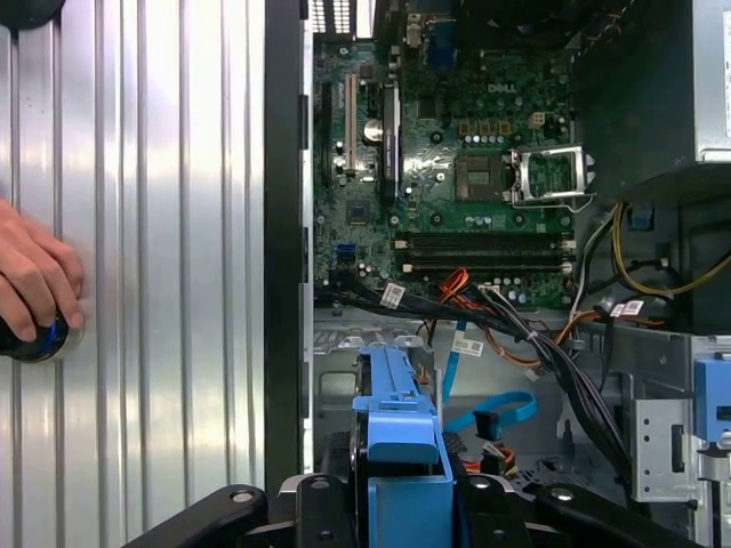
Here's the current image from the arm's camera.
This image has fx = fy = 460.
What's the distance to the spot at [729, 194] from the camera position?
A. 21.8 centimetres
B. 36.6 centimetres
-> B
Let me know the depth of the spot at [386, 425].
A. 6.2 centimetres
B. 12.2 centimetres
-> B
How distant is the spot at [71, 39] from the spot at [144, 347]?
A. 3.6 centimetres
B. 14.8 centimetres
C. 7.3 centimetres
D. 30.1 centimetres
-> D
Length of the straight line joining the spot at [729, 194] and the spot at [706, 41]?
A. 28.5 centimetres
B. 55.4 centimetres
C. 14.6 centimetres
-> C
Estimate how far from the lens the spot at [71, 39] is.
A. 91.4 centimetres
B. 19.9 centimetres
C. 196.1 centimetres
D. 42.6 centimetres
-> D
